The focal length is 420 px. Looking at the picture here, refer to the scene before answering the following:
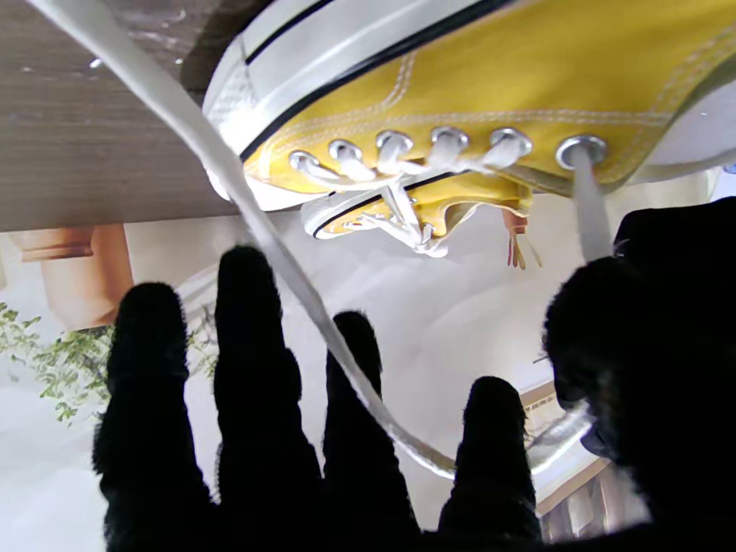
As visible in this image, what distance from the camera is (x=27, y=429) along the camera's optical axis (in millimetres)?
372

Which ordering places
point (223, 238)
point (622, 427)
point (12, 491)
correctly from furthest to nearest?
1. point (223, 238)
2. point (12, 491)
3. point (622, 427)

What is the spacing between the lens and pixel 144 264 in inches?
17.69

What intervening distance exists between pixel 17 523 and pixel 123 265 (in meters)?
0.266

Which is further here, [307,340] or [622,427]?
[307,340]

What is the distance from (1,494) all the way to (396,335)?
49.0 cm

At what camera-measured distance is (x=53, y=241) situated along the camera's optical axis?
1.300ft

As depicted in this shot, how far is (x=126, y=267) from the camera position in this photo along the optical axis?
0.437 meters

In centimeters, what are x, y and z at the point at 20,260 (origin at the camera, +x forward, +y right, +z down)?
(38.0, -34.5, -1.6)

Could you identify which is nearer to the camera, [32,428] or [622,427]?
[622,427]

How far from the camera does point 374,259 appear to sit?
63.9 cm

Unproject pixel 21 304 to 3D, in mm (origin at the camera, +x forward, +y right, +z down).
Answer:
(380, -343, 28)

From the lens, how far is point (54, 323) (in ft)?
1.293

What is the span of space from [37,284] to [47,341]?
0.058 metres

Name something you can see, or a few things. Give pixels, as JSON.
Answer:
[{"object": "lace", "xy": [269, 229]}]

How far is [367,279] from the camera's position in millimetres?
622

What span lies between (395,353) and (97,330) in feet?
1.278

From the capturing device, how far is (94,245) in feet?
1.372
